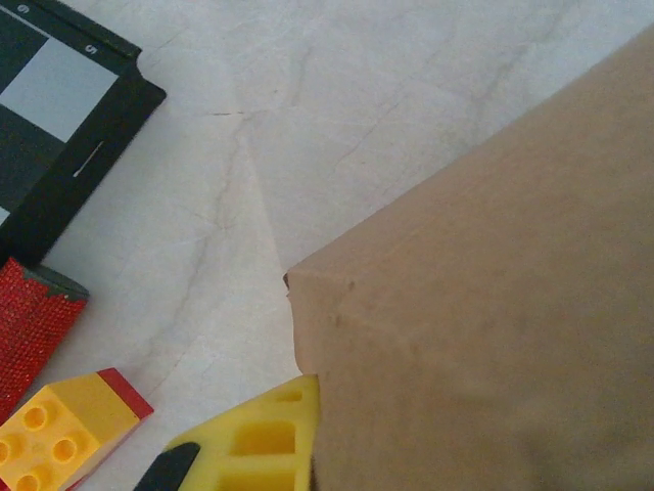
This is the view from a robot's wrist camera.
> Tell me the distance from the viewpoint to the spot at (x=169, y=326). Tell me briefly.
Close to 212 mm.
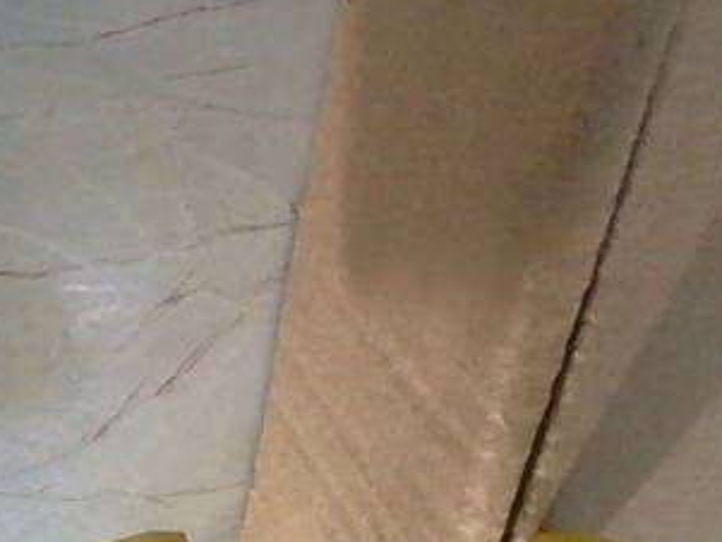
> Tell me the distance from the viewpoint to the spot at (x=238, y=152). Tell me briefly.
Close to 101 mm.
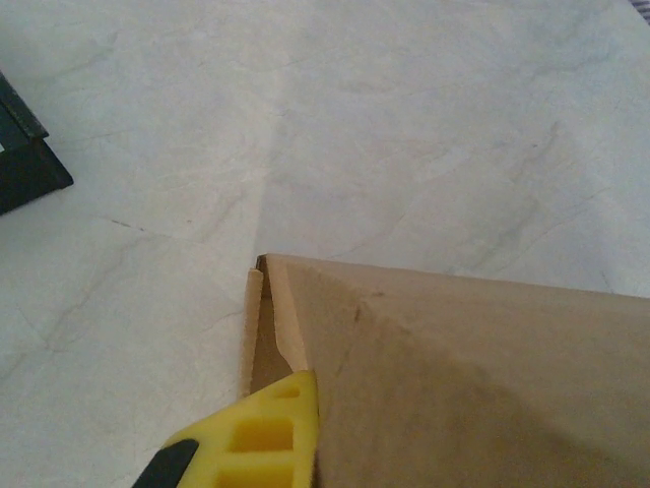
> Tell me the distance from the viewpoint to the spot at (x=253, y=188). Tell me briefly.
Close to 240 mm.
